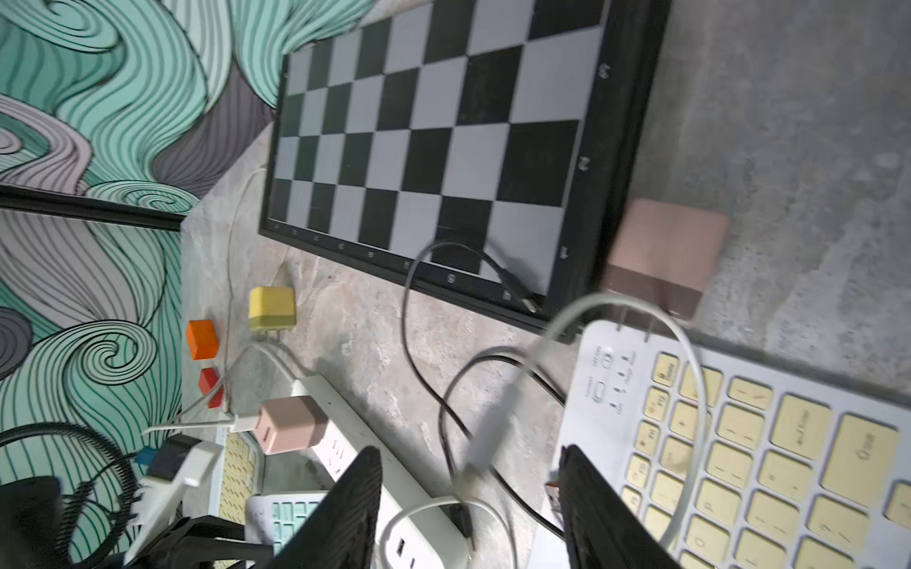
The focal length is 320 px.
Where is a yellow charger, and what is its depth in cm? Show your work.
Position in the image: (270, 299)
Edge pixels: (272, 287), (272, 329)
Apparent size = 329 - 287 = 42 px
Real size ≈ 4.5 cm
Depth = focal length · real size / apparent size = 320 · 4.5 / 42 = 34.3 cm
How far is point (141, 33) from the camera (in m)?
0.352
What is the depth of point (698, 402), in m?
0.153
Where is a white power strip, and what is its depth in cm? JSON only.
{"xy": [428, 544], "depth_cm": 21.1}
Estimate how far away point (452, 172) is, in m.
0.196
